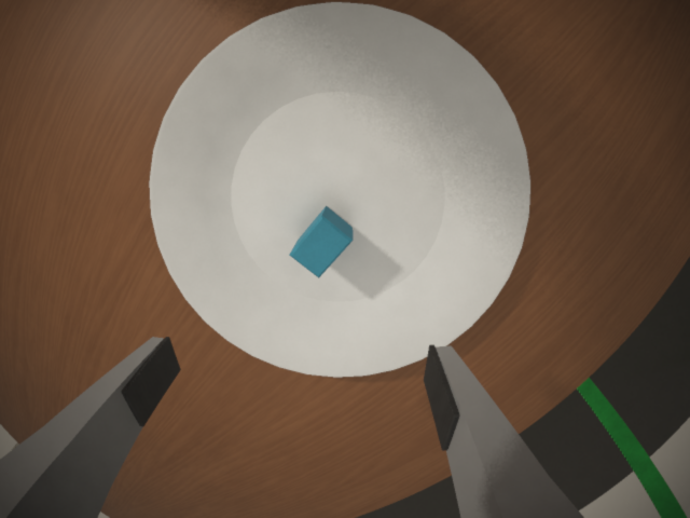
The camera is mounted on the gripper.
**Question:** Which is closest to the camera between the point at (x=433, y=56) and the point at (x=108, y=297)?
**Answer:** The point at (x=433, y=56) is nearer the lens.

**Question:** Which is closest to the camera between the plate at pixel (x=355, y=152) and the point at (x=47, y=290)?
**Answer:** The plate at pixel (x=355, y=152) is nearer the lens.

**Question:** Which is closest to the camera between the point at (x=497, y=371) and the block at pixel (x=322, y=242)?
**Answer:** The block at pixel (x=322, y=242) is nearer the lens.

